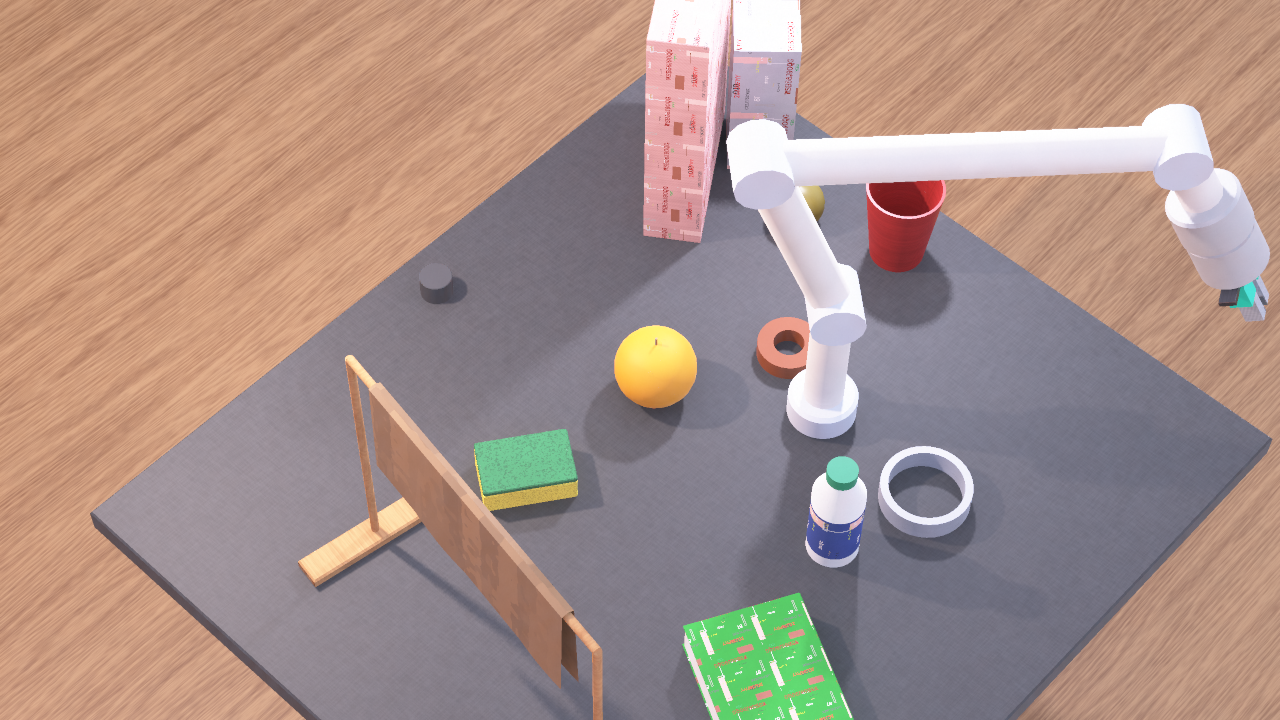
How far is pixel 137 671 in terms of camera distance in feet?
9.91

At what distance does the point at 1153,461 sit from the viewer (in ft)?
7.98

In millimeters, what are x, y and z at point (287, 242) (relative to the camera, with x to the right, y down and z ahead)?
(-497, -166, 3419)

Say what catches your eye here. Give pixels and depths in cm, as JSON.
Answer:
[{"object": "bottle", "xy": [836, 514], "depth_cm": 228.0}, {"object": "sponge", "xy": [526, 469], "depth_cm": 237.8}]

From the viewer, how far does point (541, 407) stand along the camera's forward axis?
8.080 ft

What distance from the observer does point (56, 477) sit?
3.19 m

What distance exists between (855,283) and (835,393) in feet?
0.47

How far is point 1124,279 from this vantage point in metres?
3.39

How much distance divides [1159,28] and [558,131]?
0.93 metres

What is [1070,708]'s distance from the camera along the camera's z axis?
3002mm

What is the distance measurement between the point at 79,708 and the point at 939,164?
4.617ft

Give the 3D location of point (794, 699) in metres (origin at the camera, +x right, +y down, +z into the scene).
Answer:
(0.142, 0.312, 2.232)

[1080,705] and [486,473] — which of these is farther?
[1080,705]

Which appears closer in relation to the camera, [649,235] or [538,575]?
[538,575]

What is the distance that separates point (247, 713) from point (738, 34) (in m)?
1.08

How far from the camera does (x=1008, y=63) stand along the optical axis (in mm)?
3629

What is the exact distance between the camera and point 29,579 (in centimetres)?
309.6

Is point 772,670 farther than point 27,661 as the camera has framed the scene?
No
